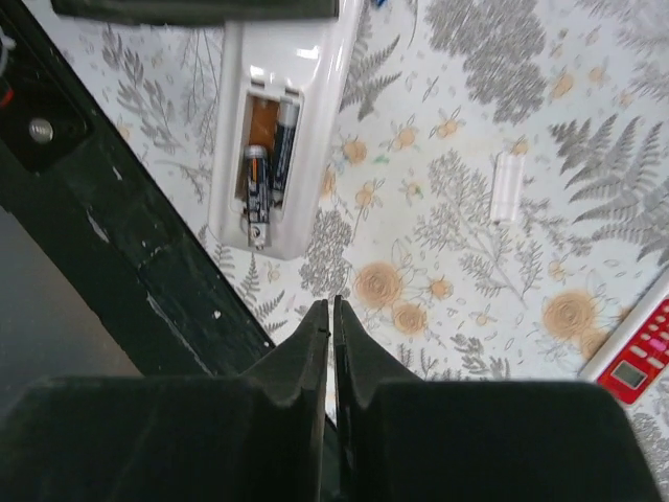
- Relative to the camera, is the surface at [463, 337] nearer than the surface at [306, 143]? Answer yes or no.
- No.
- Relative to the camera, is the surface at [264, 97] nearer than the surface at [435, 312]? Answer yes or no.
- Yes.
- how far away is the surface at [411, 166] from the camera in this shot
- 34.1 centimetres or so.
